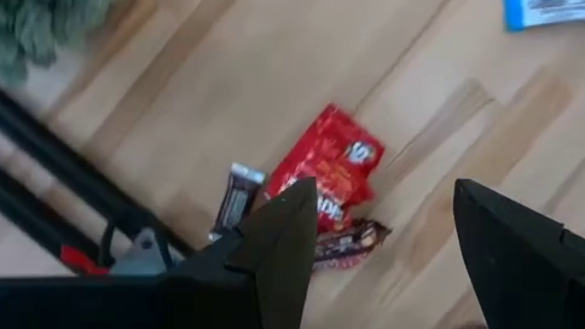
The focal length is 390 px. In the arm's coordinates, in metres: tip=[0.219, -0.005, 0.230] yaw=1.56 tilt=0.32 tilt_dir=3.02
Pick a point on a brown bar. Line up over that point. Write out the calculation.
Brown bar: pixel (351, 241)
Where the gripper would land: (354, 141)
Gap right in the image: about -0.003 m
Gap up in the image: about -0.083 m
Image right, in the arm's axes = (cos(yaw), sin(yaw)) = (cos(1.56), sin(1.56)) = (0.011, 1.000)
Image up, in the arm's axes = (-sin(yaw), cos(yaw)) = (-1.000, 0.011)
Move = gap right * image right + gap up * image up = -0.003 * (0.011, 1.000) + (-0.083) * (-1.000, 0.011) = (0.083, -0.004) m
Target = tip + move = (0.219, -0.005) + (0.083, -0.004) = (0.302, -0.009) m
Distance to move = sqrt(0.083^2 + (-0.004)^2) = 0.083 m
Lined up to begin with (within 0.02 m)? 0.083 >= 0.02, so no
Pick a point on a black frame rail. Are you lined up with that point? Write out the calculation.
Black frame rail: pixel (22, 200)
Where the gripper would land: (354, 141)
Gap right in the image: about -0.287 m
Gap up in the image: about -0.049 m
Image right, in the arm's axes = (cos(yaw), sin(yaw)) = (cos(1.56), sin(1.56)) = (0.011, 1.000)
Image up, in the arm's axes = (-sin(yaw), cos(yaw)) = (-1.000, 0.011)
Move = gap right * image right + gap up * image up = -0.287 * (0.011, 1.000) + (-0.049) * (-1.000, 0.011) = (0.046, -0.288) m
Target = tip + move = (0.219, -0.005) + (0.046, -0.288) = (0.265, -0.293) m
Distance to move = sqrt(0.046^2 + (-0.288)^2) = 0.292 m
Lined up (within 0.02 m)? 0.292 >= 0.02, so no
